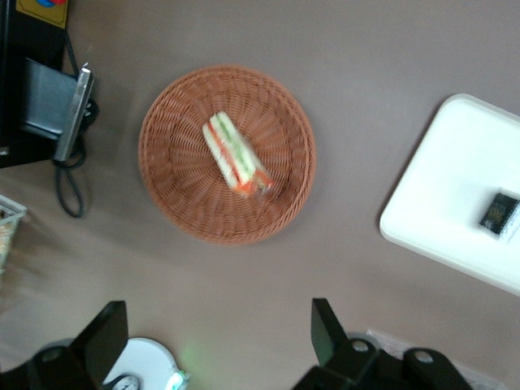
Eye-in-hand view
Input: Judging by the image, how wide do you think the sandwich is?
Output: 54 mm
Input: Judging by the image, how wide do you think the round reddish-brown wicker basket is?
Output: 291 mm
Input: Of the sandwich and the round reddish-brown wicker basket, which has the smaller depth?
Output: the sandwich
